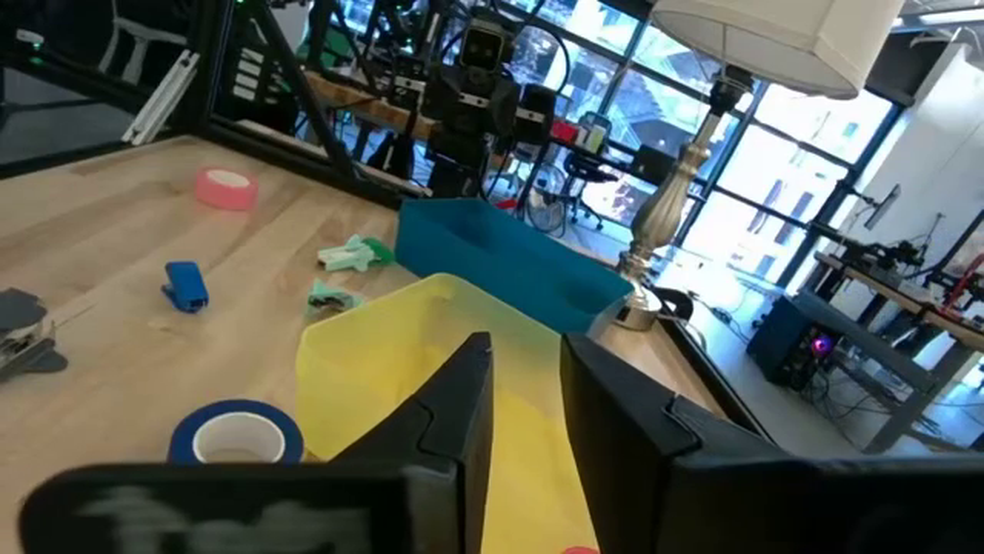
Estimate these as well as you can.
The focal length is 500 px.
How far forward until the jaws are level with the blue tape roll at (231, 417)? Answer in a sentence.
Depth-wise, along the approach, the blue tape roll at (231, 417) lies in front of the fingers by 124 millimetres.
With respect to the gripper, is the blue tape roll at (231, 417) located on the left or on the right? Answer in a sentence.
The blue tape roll at (231, 417) is positioned to the gripper's left.
